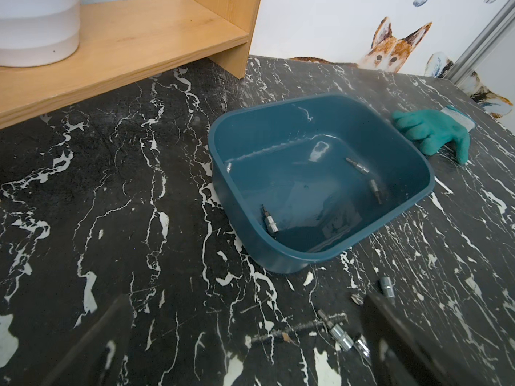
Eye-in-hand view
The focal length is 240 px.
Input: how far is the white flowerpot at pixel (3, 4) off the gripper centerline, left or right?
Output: Close to 17.3 centimeters left.
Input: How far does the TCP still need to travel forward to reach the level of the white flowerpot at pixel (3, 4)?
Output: 14.0 centimeters in the pointing direction.
